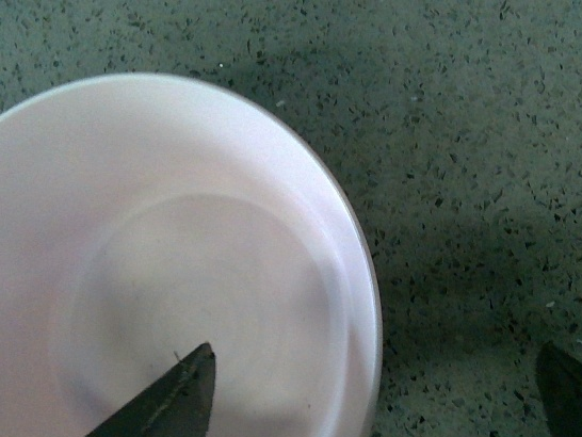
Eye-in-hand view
forward distance from fingertips along the gripper's axis to the bowl located at column 172, row 223:
4.6 centimetres
the bowl located at column 172, row 223 sideways distance from gripper:
left by 6.1 centimetres
fingers-to-bowl located at column 172, row 223 vertical offset, gripper frame:
up by 1.3 centimetres
